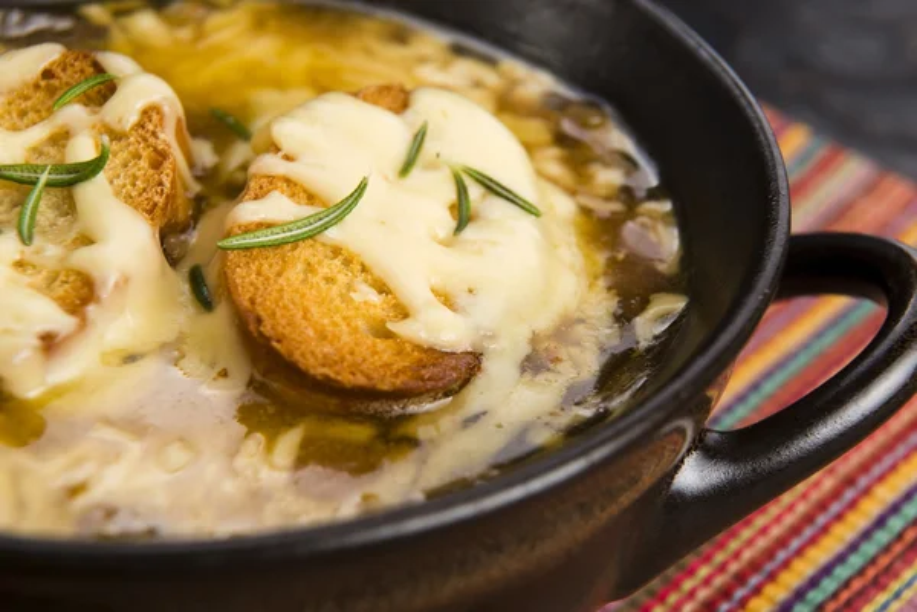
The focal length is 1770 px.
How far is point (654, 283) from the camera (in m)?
0.301
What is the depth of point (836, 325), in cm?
37.0
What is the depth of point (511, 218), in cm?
29.5
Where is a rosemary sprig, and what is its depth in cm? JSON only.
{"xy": [298, 225], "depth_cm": 27.8}
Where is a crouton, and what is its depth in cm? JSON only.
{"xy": [329, 309], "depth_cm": 28.1}
